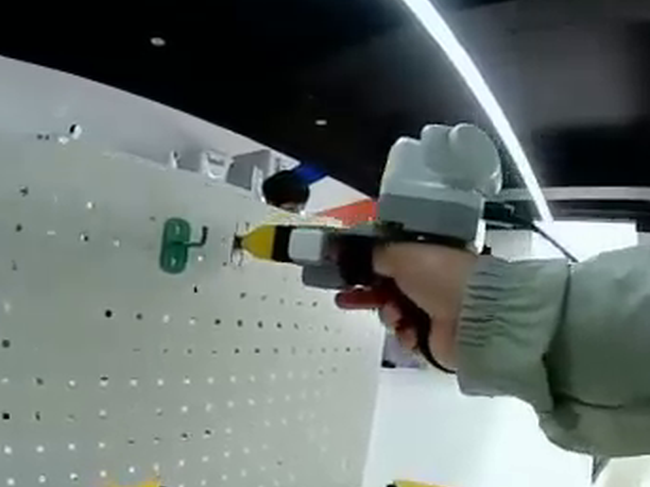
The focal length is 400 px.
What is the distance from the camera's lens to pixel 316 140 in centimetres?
381.1

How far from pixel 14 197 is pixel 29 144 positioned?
1.51 inches

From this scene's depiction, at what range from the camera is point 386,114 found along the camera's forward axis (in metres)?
3.414

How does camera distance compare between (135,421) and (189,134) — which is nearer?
(135,421)

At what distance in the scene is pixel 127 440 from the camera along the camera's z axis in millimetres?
256

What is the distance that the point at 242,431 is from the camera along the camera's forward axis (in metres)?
0.349

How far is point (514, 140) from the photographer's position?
304.2cm

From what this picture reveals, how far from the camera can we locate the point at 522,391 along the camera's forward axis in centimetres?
18.7

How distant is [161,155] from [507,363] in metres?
3.107

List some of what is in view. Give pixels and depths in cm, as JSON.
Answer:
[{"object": "white perforated mounting plate", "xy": [40, 350], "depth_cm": 21.2}]

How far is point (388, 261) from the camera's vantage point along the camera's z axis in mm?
238

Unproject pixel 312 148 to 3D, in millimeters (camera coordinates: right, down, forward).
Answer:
(-108, -962, 3958)

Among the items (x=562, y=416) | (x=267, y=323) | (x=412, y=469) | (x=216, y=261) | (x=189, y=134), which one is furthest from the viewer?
(x=189, y=134)

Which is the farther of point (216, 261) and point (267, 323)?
point (267, 323)

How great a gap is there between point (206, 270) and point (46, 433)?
18.6cm

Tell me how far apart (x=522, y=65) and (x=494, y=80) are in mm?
308

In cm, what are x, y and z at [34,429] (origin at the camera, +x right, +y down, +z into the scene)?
(-19.8, 12.3, 19.9)

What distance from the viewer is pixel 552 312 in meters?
0.183
